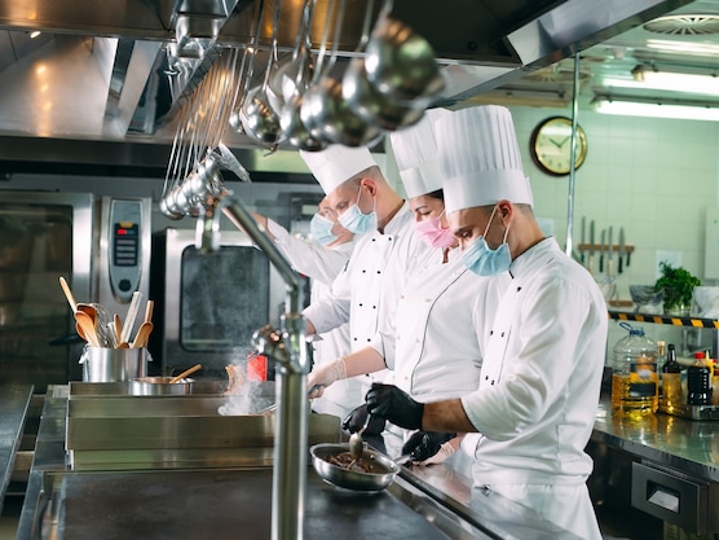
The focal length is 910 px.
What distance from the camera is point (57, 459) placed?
206 cm

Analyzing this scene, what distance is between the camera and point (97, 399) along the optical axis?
228 centimetres

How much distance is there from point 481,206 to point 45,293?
319 cm

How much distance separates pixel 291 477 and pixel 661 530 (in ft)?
10.1

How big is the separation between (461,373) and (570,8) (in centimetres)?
121

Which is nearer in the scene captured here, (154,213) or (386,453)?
(386,453)

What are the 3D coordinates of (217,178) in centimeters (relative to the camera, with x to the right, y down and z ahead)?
(-36, -23, 231)

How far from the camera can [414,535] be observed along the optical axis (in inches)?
60.8

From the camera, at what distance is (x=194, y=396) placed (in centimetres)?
246

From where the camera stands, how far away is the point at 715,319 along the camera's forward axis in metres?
4.35

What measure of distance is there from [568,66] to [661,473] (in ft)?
13.8

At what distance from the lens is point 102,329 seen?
123 inches

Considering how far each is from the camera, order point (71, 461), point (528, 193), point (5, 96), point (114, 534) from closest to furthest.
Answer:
point (114, 534)
point (71, 461)
point (528, 193)
point (5, 96)

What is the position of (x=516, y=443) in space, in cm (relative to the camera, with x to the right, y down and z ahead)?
(39, 43, 229)

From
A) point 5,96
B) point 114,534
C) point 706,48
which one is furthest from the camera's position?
point 706,48

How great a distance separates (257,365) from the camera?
10.6 ft

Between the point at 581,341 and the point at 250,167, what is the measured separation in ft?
10.3

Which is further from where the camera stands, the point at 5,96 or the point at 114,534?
the point at 5,96

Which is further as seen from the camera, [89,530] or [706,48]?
[706,48]

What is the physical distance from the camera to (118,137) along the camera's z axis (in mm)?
4780

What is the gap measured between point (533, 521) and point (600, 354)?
2.52ft

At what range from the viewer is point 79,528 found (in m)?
1.53

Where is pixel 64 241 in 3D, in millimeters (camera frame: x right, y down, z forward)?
(-1585, -153, 4920)
